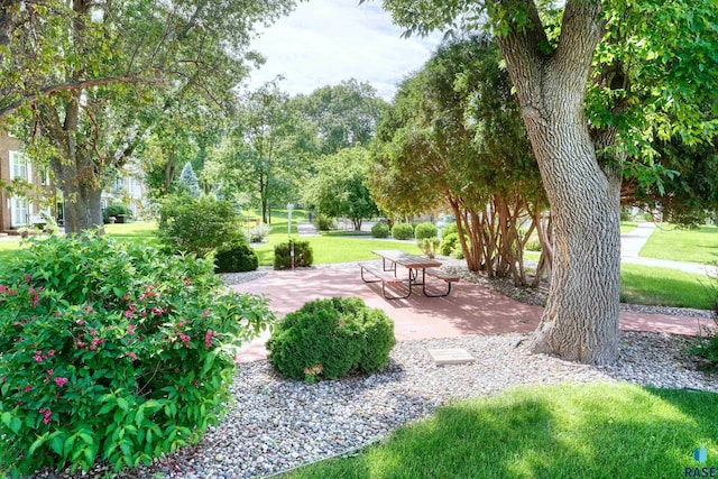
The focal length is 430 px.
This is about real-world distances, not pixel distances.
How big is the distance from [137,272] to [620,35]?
5.14 m

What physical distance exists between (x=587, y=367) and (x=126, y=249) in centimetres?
450

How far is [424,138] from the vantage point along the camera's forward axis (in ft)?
30.0

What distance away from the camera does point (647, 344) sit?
5.54m

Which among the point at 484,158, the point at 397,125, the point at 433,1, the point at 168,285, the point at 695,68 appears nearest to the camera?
the point at 168,285

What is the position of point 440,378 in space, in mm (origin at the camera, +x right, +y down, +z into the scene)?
(816, 1395, 4340)

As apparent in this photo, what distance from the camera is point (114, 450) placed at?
7.66 feet

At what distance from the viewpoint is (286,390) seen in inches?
159

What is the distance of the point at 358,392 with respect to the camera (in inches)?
158

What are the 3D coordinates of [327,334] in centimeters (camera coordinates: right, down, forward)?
(-32, 95, 432)

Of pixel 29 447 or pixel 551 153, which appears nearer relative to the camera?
pixel 29 447

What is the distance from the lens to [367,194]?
27.3m

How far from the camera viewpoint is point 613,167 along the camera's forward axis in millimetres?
4809

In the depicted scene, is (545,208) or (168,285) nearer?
(168,285)

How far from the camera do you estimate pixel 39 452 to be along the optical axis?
7.82ft

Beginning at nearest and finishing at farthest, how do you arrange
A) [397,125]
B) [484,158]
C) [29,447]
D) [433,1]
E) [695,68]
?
[29,447] < [695,68] < [433,1] < [484,158] < [397,125]

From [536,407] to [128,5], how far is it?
38.2 ft

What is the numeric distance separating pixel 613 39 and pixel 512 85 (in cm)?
209

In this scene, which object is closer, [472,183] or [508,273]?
[472,183]

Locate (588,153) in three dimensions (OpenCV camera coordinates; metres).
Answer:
(2.43, -0.92, 4.59)

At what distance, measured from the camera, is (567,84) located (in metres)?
4.46

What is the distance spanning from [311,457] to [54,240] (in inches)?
89.0

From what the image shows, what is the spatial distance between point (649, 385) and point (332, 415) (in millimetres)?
3050
